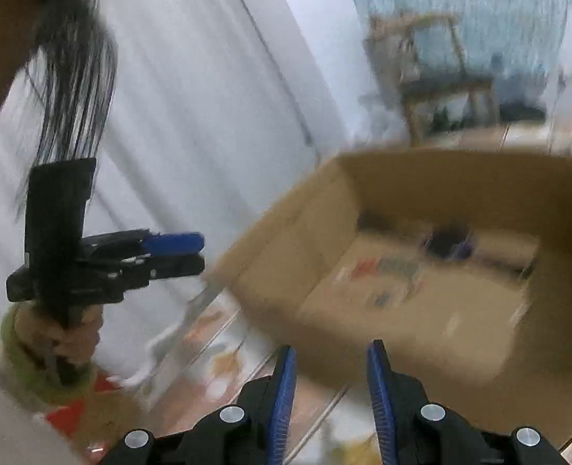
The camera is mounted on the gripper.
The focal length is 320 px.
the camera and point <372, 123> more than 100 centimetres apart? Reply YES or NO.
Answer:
YES
